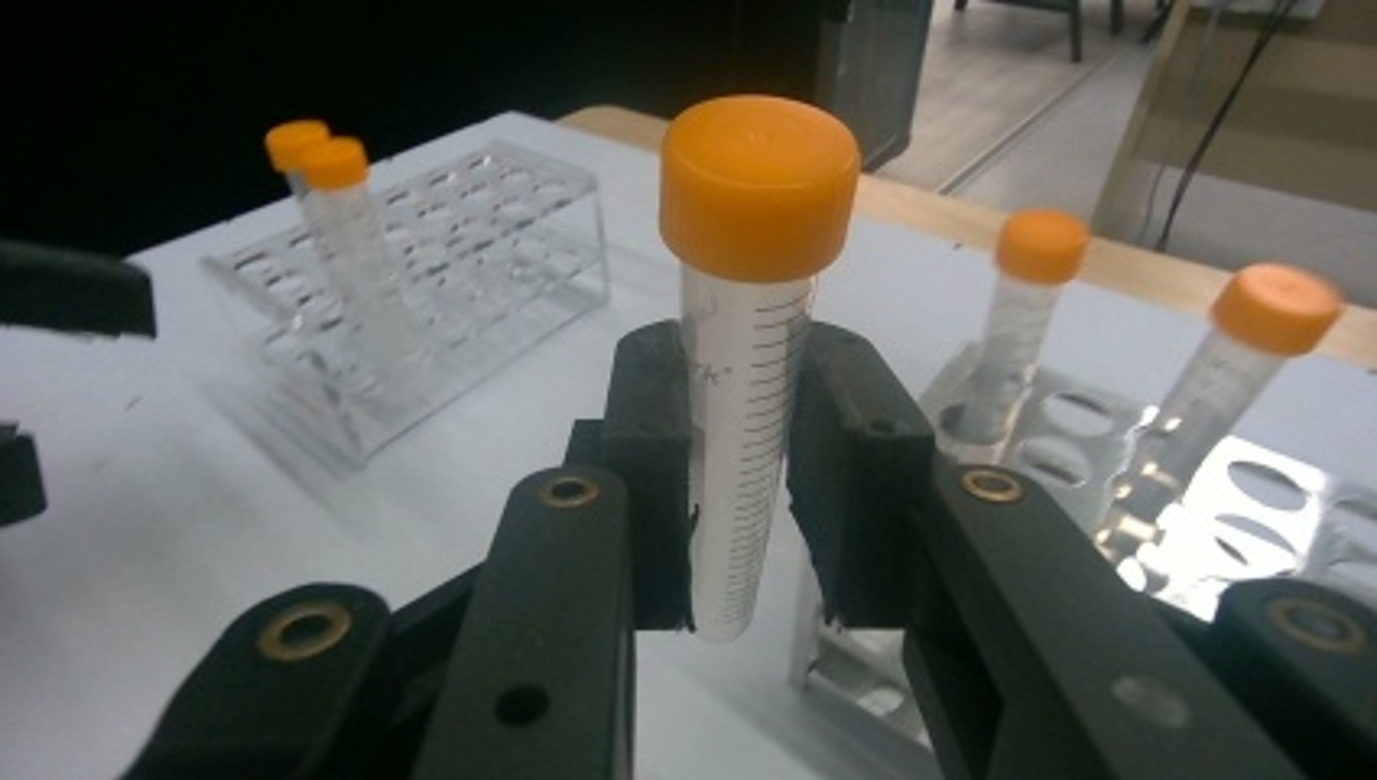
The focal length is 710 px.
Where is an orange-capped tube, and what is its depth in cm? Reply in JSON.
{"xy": [758, 154], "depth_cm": 7.0}
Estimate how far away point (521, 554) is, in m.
0.062
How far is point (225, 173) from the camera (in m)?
0.738
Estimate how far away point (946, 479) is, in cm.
7.4
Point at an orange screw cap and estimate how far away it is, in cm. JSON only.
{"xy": [1044, 235], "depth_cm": 17.6}
